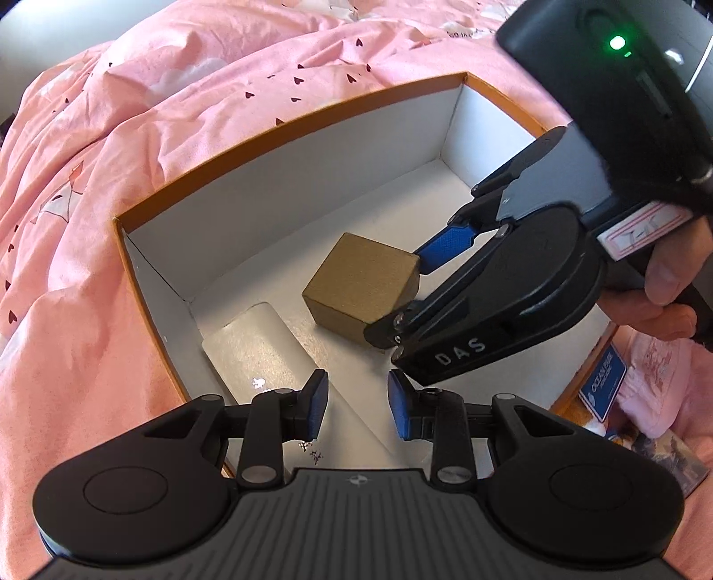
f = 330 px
Q1. Measure how much further back pixel column 228, row 349 is relative to pixel column 327, row 527.
A1. About 16.4 cm.

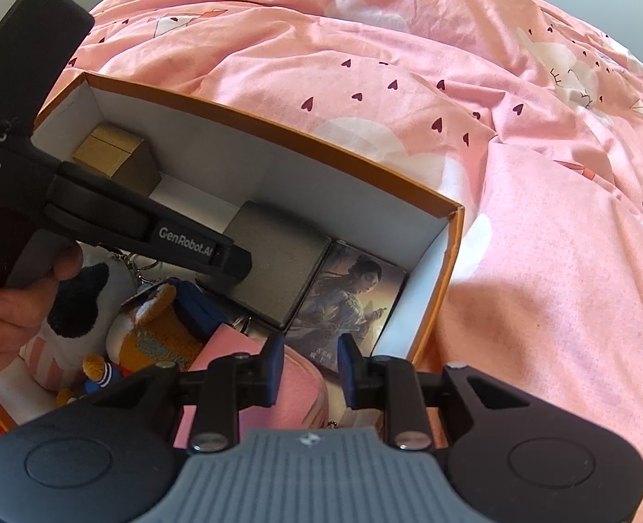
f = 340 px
Q2. Measure how much further back pixel column 187, row 359 is relative to pixel column 451, row 377.
A2. About 10.6 cm.

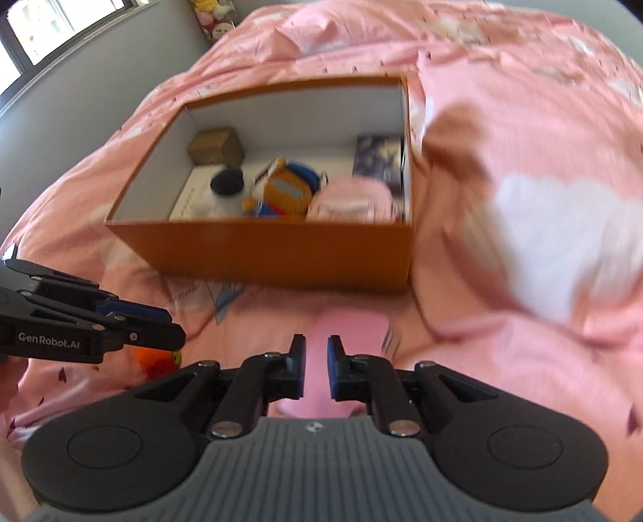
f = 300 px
Q3. Measure how much further back pixel column 488, row 369 is relative to pixel column 433, row 386.
A3. About 10.7 cm.

